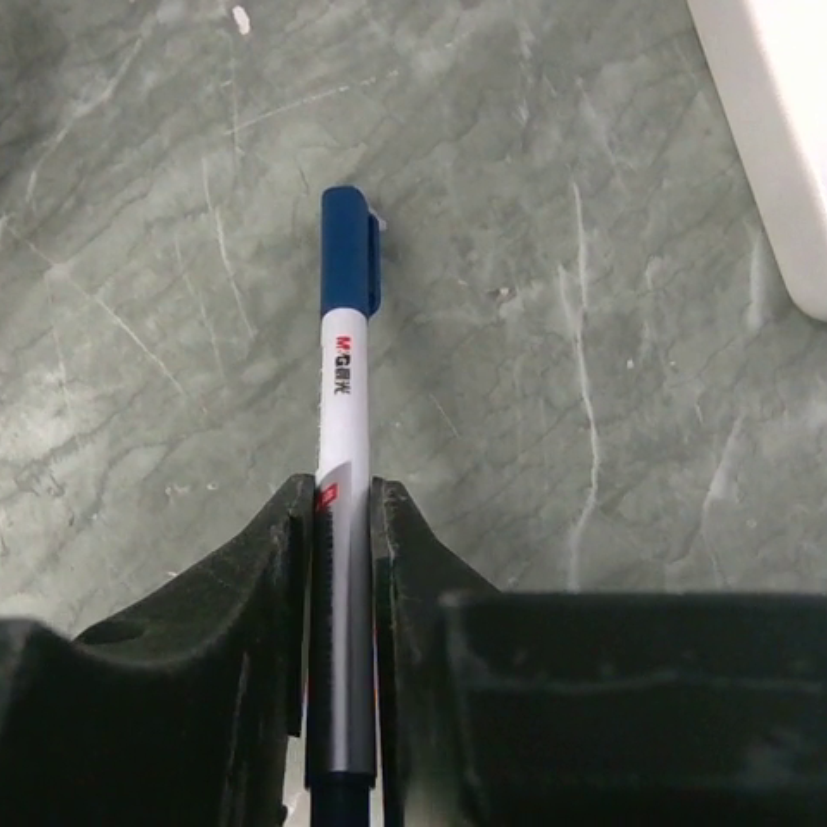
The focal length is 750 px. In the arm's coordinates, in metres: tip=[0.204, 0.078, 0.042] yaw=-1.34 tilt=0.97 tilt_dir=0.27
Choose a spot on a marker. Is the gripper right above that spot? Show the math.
Marker: at (340, 659)
Spot straight below the gripper: (348, 504)
Offset right in the picture: about 0.003 m
Offset up in the picture: about -0.021 m
Picture right, in the arm's axes = (cos(yaw), sin(yaw)) = (cos(-1.34), sin(-1.34)) = (0.229, -0.973)
Picture up, in the arm's axes = (-sin(yaw), cos(yaw)) = (0.973, 0.229)
Move = offset right * picture right + offset up * picture up = 0.003 * (0.229, -0.973) + (-0.021) * (0.973, 0.229) = (-0.020, -0.008) m
Goal = tip + move = (0.204, 0.078) + (-0.020, -0.008) = (0.184, 0.070) m
Length of the move = sqrt((-0.020)^2 + (-0.008)^2) = 0.022 m
Lined up (within 0.02 m)? 0.022 >= 0.02, so no
